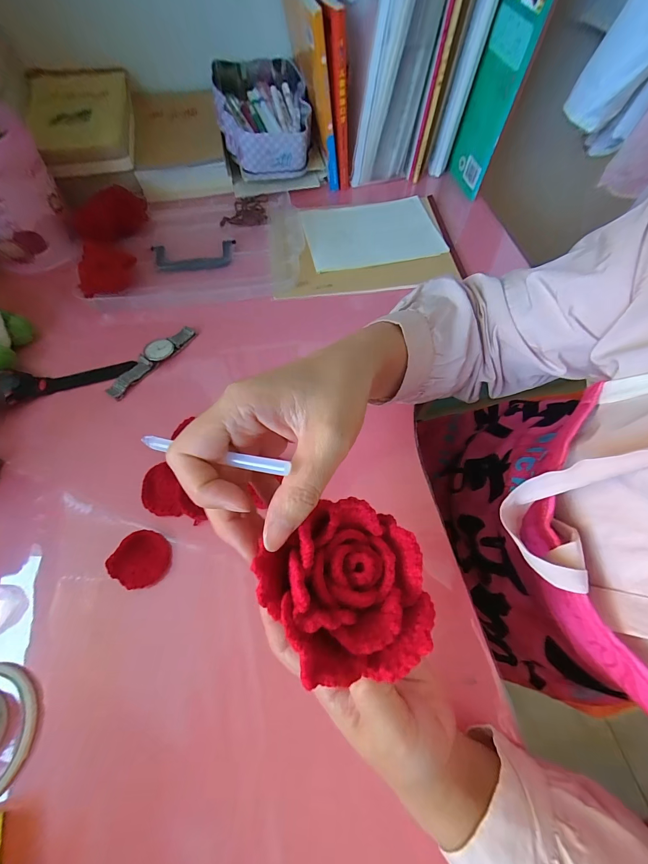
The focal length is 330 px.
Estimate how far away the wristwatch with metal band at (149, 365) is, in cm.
37.8
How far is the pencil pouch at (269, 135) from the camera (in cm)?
51.2
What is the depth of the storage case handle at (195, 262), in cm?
45.2
